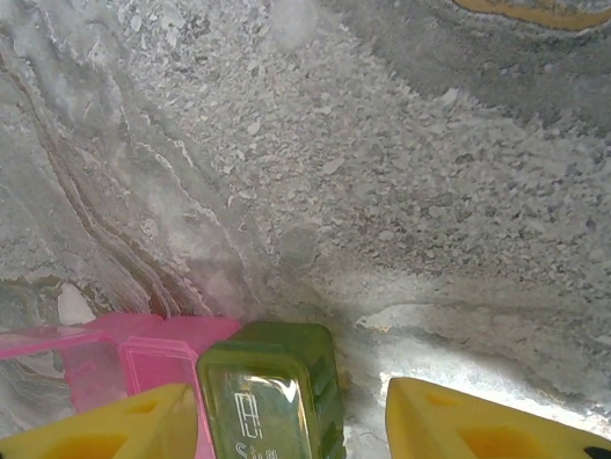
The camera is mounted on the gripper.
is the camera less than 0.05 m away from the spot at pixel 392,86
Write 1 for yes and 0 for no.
0
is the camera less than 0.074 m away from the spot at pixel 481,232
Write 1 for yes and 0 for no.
0
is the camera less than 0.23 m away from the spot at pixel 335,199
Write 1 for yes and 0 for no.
1
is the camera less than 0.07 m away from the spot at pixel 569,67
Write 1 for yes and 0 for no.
0
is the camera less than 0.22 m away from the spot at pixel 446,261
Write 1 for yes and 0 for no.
1
